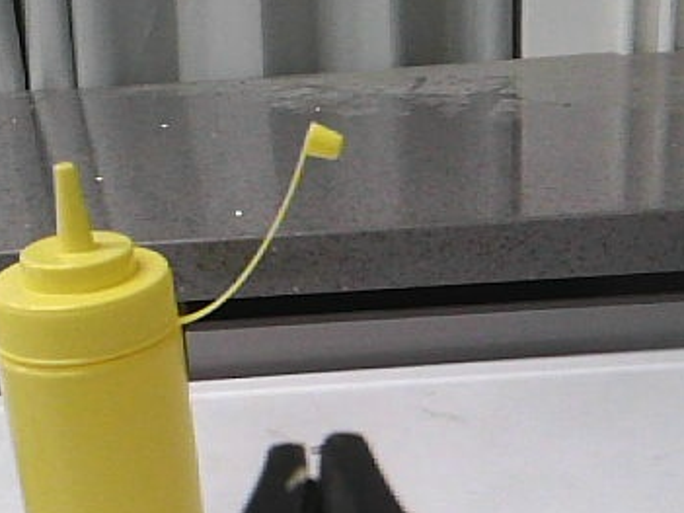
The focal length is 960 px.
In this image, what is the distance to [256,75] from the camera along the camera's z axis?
119.3 cm

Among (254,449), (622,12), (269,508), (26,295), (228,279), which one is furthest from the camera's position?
(622,12)

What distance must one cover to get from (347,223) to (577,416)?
0.579ft

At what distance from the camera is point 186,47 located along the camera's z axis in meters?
1.232

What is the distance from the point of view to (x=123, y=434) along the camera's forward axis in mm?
314

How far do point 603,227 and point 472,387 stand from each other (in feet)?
0.411

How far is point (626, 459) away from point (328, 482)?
0.441 m

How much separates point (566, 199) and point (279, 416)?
0.746 ft

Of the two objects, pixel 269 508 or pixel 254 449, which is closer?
pixel 269 508

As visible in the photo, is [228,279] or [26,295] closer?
[26,295]

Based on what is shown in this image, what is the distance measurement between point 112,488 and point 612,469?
28.3 centimetres

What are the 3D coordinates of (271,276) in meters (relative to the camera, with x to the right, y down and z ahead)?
(-0.043, 0.012, 0.587)

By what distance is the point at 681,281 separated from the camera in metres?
0.621

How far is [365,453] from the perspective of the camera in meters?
0.106

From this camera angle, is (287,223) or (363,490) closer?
(363,490)

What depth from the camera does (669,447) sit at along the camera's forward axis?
1.691 feet

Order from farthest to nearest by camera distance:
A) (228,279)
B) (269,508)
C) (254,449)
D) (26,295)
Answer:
(228,279)
(254,449)
(26,295)
(269,508)

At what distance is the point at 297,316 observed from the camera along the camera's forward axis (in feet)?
2.035

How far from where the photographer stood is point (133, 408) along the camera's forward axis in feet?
1.027

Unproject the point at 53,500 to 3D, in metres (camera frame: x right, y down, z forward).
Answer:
(-0.097, 0.082, 0.321)

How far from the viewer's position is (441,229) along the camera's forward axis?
1.911 ft

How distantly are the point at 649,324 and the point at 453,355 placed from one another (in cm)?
12.5

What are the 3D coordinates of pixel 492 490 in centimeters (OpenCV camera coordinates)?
(7.5, 11.7, 48.7)
